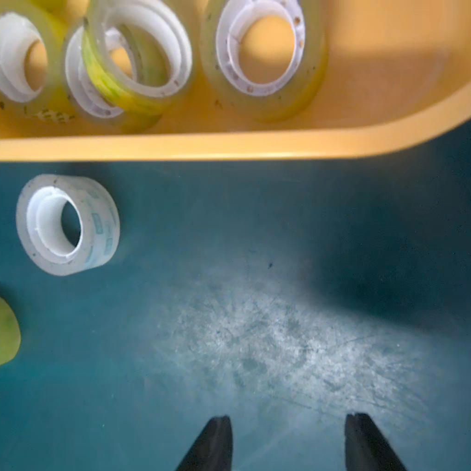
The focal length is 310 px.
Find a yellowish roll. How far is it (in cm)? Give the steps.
Pixel: (141, 97)
Edges: (83, 58), (193, 58)
Size in pixels = 193 - 83 = 110 px
Actual size ≈ 4.2 cm
Distance = focal length × actual size / size in pixels = 310 × 4.2 / 110 = 11.8 cm
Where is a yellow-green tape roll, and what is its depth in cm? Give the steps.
Pixel: (274, 100)
Edges: (202, 60), (326, 60)
Size in pixels = 326 - 202 = 124 px
Actual size ≈ 5.0 cm
Distance = focal length × actual size / size in pixels = 310 × 5.0 / 124 = 12.5 cm
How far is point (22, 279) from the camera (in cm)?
18.5
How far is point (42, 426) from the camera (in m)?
0.201
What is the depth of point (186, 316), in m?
0.164
